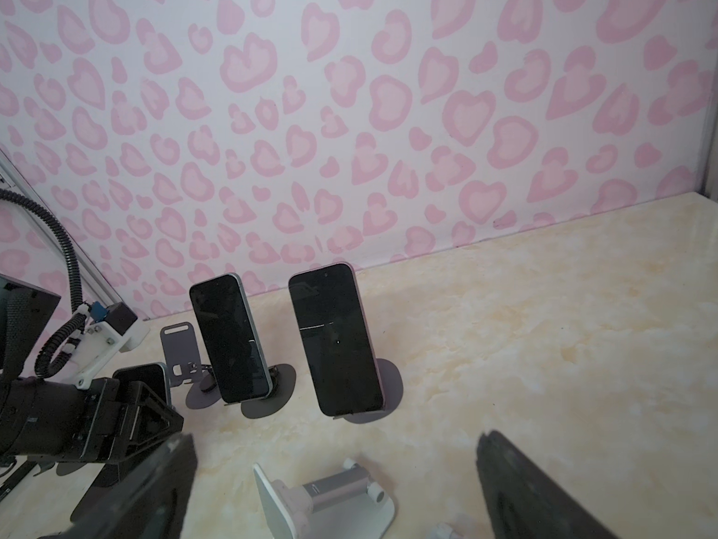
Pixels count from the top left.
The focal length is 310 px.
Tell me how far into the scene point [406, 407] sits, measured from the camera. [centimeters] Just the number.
34.5

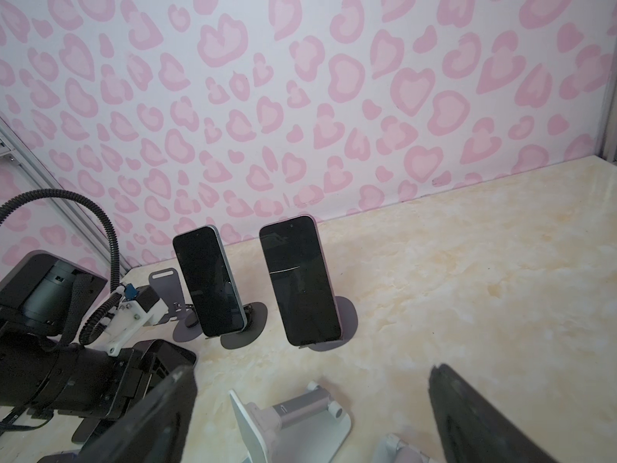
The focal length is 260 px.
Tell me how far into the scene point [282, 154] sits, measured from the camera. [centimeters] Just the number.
56.1

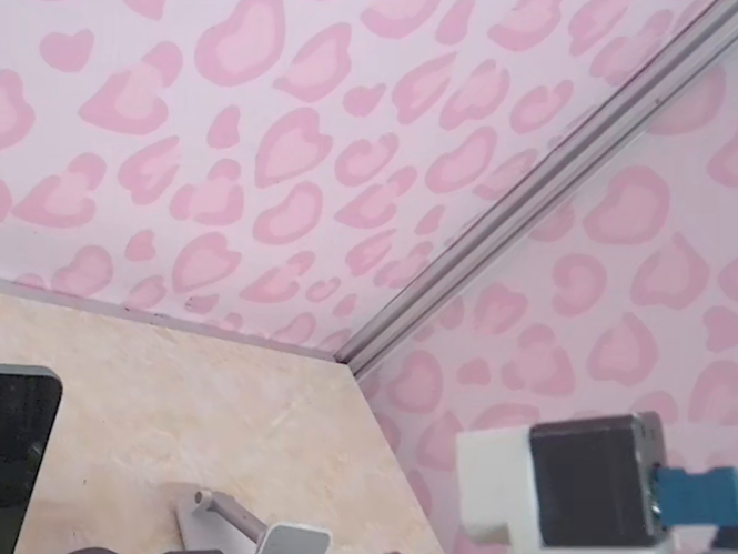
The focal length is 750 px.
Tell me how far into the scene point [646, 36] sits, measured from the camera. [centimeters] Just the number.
82.4

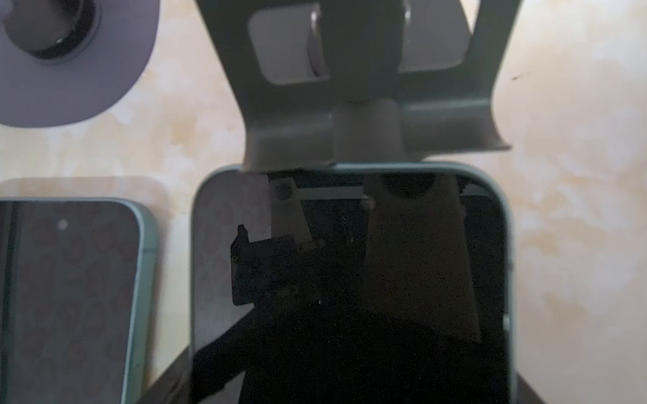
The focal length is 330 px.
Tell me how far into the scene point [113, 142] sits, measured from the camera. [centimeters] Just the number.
12.2

